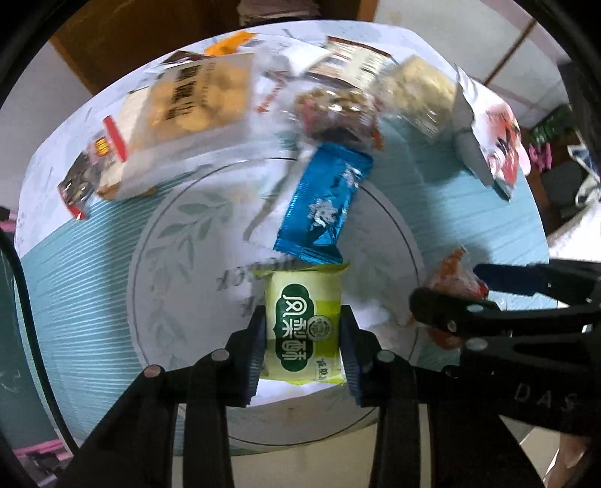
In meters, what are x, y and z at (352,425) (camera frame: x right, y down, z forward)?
(0.035, 0.113, 0.119)

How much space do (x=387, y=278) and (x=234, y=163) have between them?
123 mm

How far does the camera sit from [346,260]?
134 millimetres

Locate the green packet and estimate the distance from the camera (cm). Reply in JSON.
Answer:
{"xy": [302, 326], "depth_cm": 10.5}

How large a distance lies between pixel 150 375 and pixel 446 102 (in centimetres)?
25.4

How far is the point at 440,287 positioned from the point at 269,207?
0.111 metres

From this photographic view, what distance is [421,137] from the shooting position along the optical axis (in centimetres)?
15.1

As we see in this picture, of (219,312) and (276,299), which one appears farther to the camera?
(219,312)

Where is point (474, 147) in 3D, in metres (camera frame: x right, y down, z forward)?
(0.114, -0.070, 0.106)

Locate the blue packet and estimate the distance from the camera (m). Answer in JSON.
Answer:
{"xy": [322, 210], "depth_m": 0.119}

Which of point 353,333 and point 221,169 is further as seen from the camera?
point 221,169

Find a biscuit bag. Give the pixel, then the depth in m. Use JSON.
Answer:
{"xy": [195, 98], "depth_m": 0.106}

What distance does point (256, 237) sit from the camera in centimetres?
13.5

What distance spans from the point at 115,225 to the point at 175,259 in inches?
2.60

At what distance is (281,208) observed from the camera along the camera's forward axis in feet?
0.453

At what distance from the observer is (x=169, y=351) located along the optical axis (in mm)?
123

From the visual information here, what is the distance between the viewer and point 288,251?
11.9cm

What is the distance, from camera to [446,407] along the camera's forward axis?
5.0 centimetres

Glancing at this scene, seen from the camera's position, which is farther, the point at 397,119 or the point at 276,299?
the point at 397,119

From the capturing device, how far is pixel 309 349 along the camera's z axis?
0.104 metres
